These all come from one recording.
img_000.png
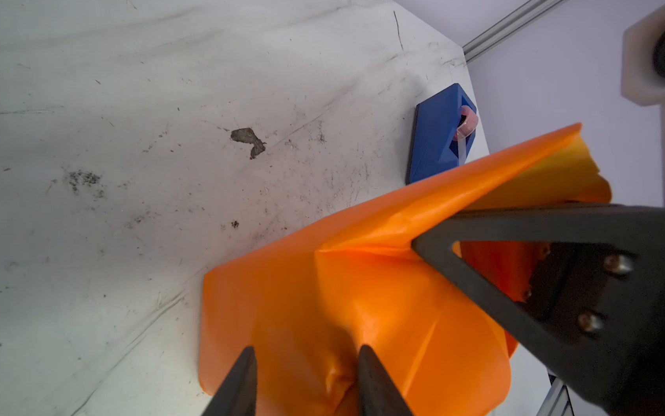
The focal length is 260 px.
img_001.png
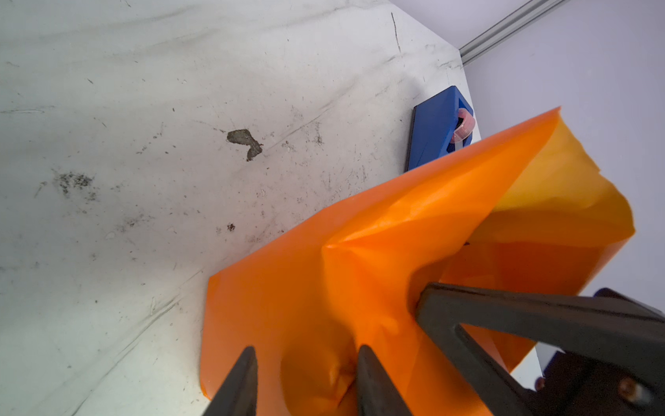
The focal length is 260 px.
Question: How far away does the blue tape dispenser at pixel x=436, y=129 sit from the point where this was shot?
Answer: roughly 38.7 cm

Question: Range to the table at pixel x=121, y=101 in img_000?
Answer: roughly 17.4 cm

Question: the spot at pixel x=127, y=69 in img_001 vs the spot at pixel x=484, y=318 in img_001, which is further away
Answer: the spot at pixel x=127, y=69 in img_001

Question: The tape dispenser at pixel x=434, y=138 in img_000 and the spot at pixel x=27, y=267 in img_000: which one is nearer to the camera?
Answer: the spot at pixel x=27, y=267 in img_000

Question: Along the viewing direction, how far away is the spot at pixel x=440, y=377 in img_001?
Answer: roughly 12.0 cm

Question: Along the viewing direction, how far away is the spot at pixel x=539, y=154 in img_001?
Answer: roughly 11.6 cm

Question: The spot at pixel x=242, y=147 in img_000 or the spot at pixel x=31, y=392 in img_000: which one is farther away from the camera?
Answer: the spot at pixel x=242, y=147 in img_000

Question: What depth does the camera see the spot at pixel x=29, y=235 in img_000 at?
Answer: roughly 13.1 cm

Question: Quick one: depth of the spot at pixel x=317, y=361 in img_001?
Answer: roughly 9.2 cm

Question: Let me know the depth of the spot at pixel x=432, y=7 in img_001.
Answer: roughly 54.2 cm

